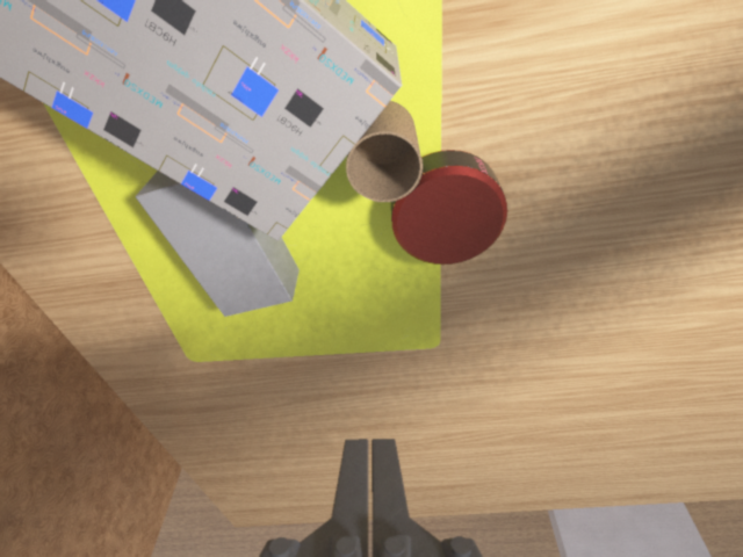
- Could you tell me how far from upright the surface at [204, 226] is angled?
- 90°
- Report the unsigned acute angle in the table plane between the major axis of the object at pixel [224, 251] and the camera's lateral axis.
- 73°
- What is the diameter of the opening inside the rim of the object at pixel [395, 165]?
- 1.7 in
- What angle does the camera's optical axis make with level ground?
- 50°
